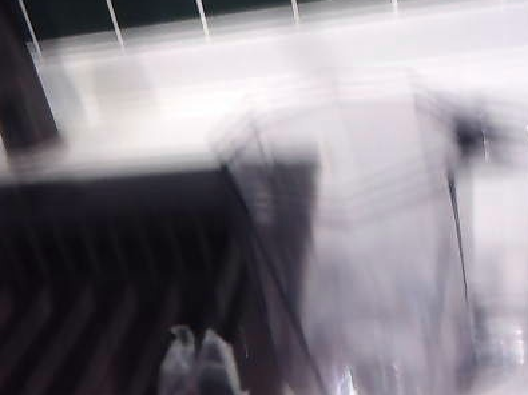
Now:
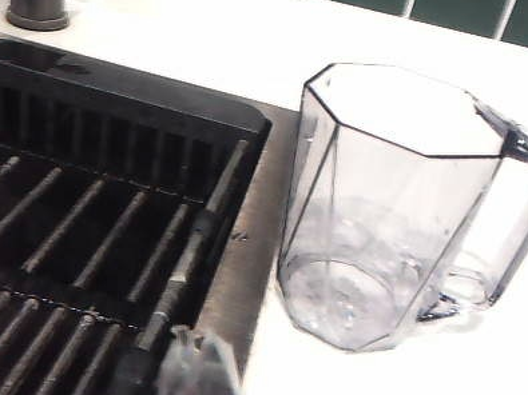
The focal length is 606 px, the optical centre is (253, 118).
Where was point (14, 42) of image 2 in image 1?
[11, 191]
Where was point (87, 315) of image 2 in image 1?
out of view
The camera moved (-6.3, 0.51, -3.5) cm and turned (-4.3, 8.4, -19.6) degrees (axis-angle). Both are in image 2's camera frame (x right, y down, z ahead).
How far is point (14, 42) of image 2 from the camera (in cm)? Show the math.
Match in image 1: (11, 191)
Lens distortion: small
With the camera's turn undone = (11, 191) rotated by (4.3, -8.4, 19.6) degrees = (-101, 42)
Shift in x = -101 − 14 = -115 px
Pixels from centre = -101 − 253 = -354 px
Depth = (focal length × move right − pixels from centre × move ahead) / shift = (606 × (-6.3) − (-354) × (-3.5)) / (-115) = (-3817.8 − 1239) / (-115) = -5056.8 / (-115) = 44.0 cm
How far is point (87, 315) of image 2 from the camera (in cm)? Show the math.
Match in image 1: out of view, so can't triangulate
Depth ≈ 32.2 cm
